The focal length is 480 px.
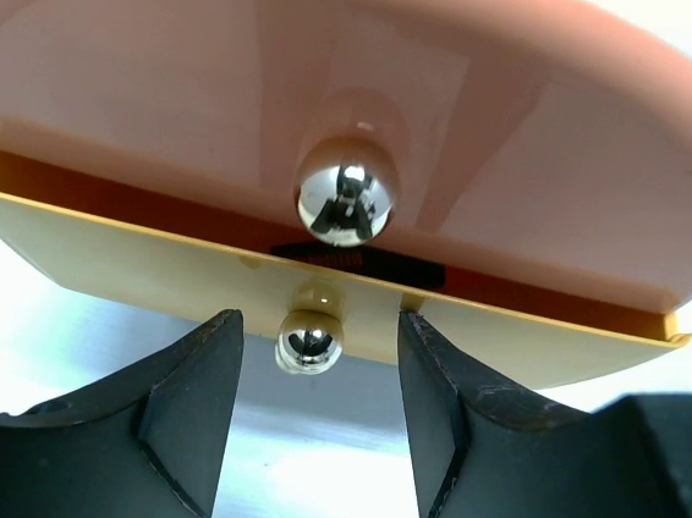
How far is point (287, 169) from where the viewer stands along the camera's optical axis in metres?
0.11

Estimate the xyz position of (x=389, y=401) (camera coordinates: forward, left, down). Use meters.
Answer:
(0.295, -0.027, 0.088)

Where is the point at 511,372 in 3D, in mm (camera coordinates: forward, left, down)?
(182, -63, 43)

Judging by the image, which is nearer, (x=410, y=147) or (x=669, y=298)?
(x=410, y=147)

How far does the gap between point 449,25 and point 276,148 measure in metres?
0.04

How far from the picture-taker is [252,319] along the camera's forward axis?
179 millimetres

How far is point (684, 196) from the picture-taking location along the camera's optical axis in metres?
0.10

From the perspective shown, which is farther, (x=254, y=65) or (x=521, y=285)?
(x=521, y=285)

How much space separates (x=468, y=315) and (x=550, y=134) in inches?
2.59

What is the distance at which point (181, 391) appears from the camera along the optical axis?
3.60 inches

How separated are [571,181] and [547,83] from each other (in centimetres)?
2.7

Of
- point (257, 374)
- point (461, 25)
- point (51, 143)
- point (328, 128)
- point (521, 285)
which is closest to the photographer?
point (461, 25)

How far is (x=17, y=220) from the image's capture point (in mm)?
134

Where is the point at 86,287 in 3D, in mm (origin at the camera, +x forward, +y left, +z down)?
(178, 98, 11)

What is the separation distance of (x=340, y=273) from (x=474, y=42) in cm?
7.1

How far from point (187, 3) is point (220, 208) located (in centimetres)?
6.0

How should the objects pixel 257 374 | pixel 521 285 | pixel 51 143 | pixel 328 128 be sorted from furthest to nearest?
pixel 257 374, pixel 521 285, pixel 51 143, pixel 328 128

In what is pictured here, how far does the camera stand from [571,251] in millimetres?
121

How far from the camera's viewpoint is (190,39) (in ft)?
0.27

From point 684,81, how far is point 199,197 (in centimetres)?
10.6

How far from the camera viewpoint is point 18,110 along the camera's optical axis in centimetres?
10.9

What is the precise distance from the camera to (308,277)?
0.448 ft

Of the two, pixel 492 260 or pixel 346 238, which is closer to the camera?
pixel 346 238
